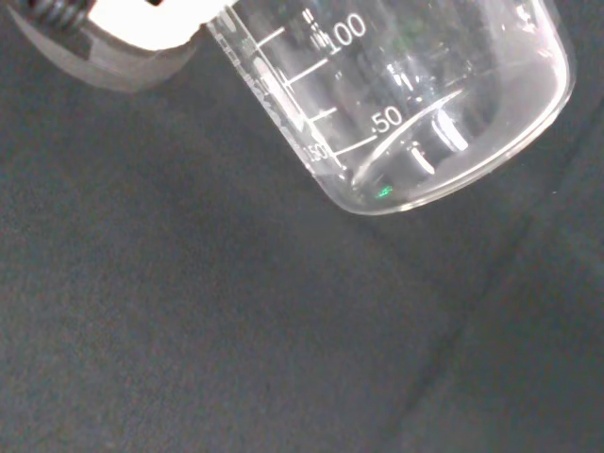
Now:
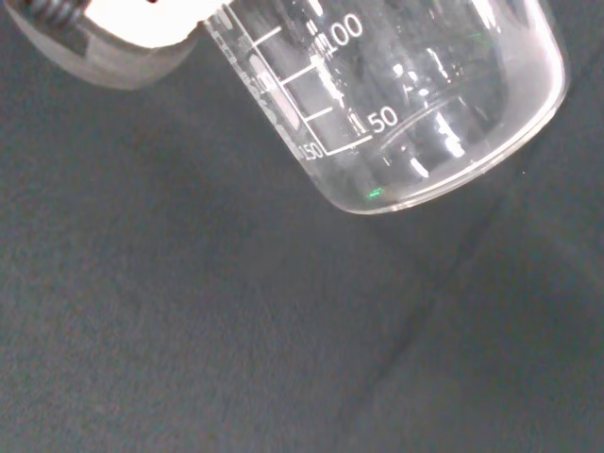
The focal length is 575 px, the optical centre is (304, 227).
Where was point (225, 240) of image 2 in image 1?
[238, 267]
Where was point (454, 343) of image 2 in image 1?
[486, 374]
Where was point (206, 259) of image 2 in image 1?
[219, 287]
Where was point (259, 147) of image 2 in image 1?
[272, 171]
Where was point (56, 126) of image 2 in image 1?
[65, 155]
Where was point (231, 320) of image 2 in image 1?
[247, 351]
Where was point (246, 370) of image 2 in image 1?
[264, 404]
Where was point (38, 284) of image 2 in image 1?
[47, 316]
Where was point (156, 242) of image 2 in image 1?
[167, 270]
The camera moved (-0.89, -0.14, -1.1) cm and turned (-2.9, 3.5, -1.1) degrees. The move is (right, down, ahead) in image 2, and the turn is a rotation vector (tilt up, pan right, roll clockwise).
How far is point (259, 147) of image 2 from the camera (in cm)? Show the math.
Same point in image 1: (272, 171)
Lens distortion: small
Corrected for the turn = (272, 171) rotated by (2.9, -3.5, 1.1) degrees = (238, 140)
Disparity in x = 238 - 259 = -21 px
Pixels from centre = 238 - 304 = -66 px
Depth = (focal length * move right - pixels from centre * move ahead) / disparity = (575 * (-0.89) - (-66) * (-1.1)) / (-21) = (-511.75 - 72.6) / (-21) = -584.35 / (-21) = 27.8 cm
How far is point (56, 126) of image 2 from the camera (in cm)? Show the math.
Same point in image 1: (65, 155)
Lens distortion: small
Corrected for the turn = (65, 155) rotated by (2.9, -3.5, 1.1) degrees = (22, 118)
Disparity in x = 22 - 56 = -34 px
Pixels from centre = 22 - 304 = -282 px
Depth = (focal length * move right - pixels from centre * move ahead) / disparity = (575 * (-0.89) - (-282) * (-1.1)) / (-34) = (-511.75 - 310.2) / (-34) = -821.95 / (-34) = 24.2 cm
